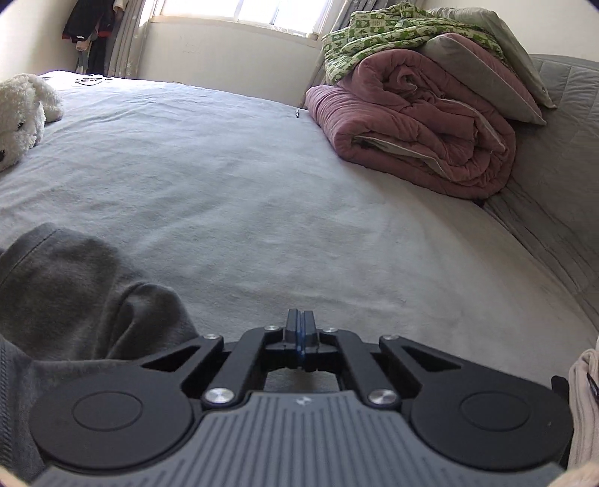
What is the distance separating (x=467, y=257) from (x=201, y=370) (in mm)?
373

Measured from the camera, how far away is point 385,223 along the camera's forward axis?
337 mm

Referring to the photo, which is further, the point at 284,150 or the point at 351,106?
the point at 351,106

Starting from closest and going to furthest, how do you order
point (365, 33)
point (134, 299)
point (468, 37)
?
point (134, 299)
point (468, 37)
point (365, 33)

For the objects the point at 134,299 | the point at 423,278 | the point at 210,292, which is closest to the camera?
the point at 134,299

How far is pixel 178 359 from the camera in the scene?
0.07 m

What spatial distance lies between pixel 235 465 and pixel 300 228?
0.769 ft

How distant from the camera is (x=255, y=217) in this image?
10.19 inches

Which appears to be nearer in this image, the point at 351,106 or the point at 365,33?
the point at 351,106

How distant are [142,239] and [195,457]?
0.609 ft

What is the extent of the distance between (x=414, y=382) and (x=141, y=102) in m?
0.76

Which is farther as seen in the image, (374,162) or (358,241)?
(374,162)

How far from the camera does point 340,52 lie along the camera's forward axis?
57.7 centimetres

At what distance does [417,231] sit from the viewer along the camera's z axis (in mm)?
353

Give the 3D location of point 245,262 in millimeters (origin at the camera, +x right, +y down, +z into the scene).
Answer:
(-42, 10, 204)

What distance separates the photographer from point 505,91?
47.0cm

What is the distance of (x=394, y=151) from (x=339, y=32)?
54.5 centimetres

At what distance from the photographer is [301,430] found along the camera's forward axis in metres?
0.05

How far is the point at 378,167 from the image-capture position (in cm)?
57.5

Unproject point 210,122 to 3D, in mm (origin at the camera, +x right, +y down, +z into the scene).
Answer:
(-192, -267, 526)

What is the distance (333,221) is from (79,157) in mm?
329

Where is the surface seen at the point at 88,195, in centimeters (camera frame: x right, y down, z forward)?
(-20.2, -5.0, 20.4)

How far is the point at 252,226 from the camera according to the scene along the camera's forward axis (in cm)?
24.5
